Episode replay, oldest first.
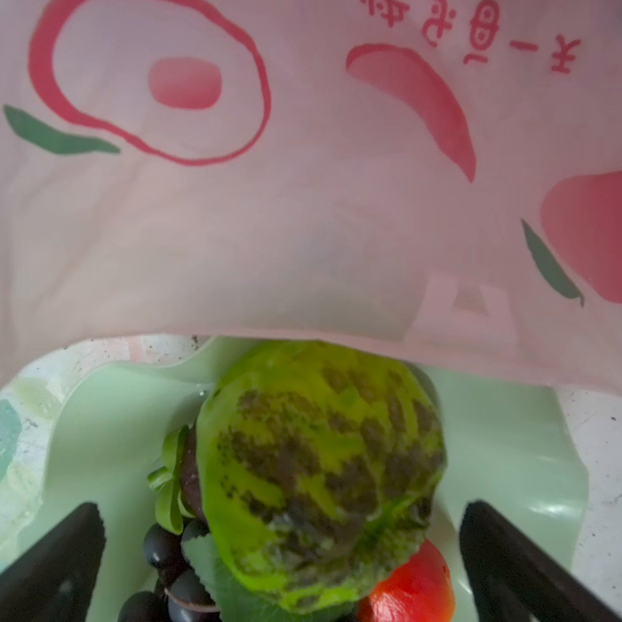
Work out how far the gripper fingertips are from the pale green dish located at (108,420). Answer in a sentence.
The pale green dish located at (108,420) sits 73 mm from the gripper's fingertips.
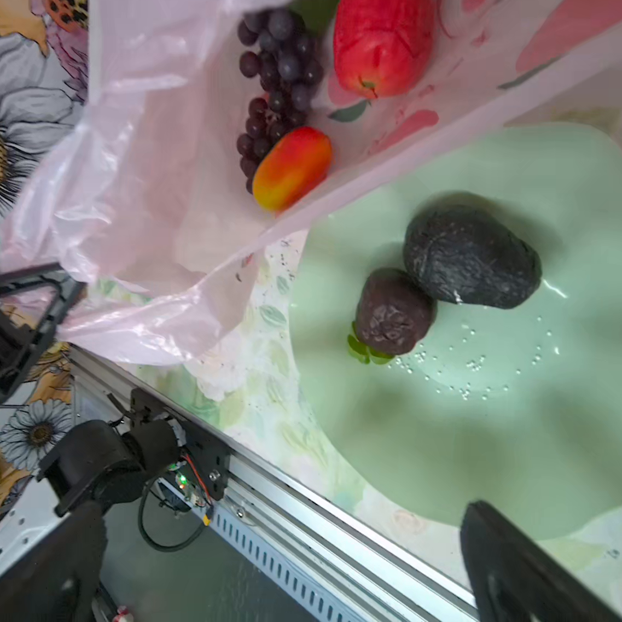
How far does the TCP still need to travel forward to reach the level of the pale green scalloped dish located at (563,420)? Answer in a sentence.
The fingertips would draw level with the pale green scalloped dish located at (563,420) after a forward move of 106 mm.
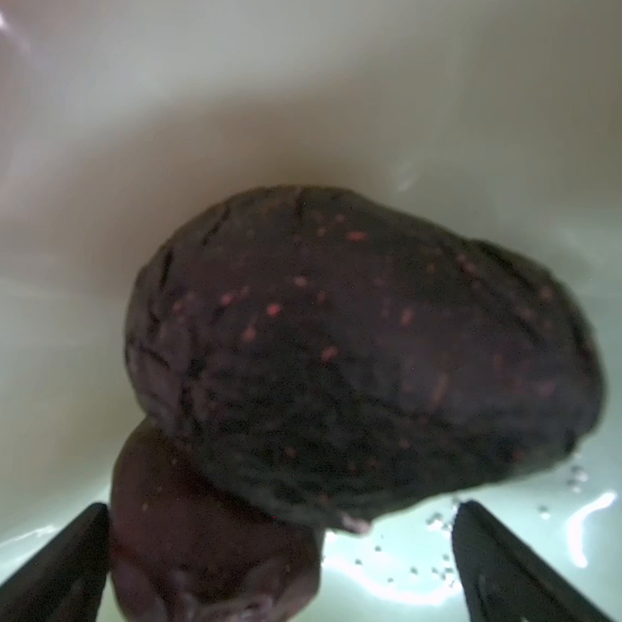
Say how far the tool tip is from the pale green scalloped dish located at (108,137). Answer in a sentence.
Measured from the fingertips, the pale green scalloped dish located at (108,137) is 90 mm away.
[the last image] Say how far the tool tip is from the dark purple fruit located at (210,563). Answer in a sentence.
The separation between the fingertips and the dark purple fruit located at (210,563) measures 29 mm.
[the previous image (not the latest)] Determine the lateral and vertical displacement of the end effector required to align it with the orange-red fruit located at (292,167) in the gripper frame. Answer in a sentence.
The end effector points straight at the orange-red fruit located at (292,167) after shifting 12 mm right and 52 mm up.
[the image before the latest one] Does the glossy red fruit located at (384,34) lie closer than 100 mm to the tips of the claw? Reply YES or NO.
NO
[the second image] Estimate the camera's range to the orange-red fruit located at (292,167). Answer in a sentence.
From where the picture was taken, the orange-red fruit located at (292,167) is about 299 mm away.
